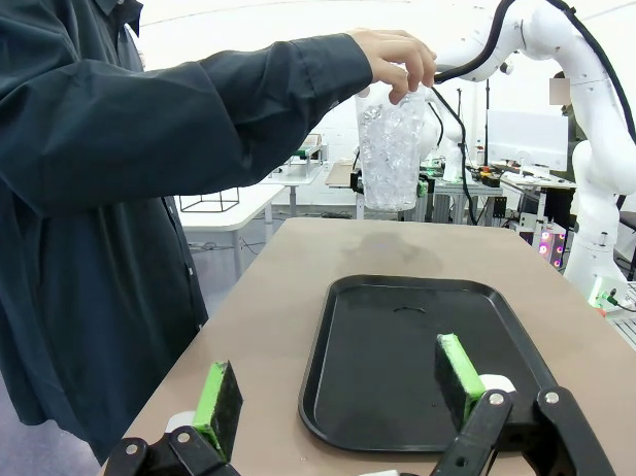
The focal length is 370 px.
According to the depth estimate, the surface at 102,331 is three hundred forty-six millimetres from the camera.
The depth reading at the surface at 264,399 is three hundred forty-one millimetres.
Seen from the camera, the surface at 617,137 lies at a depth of five hundred forty-two millimetres.
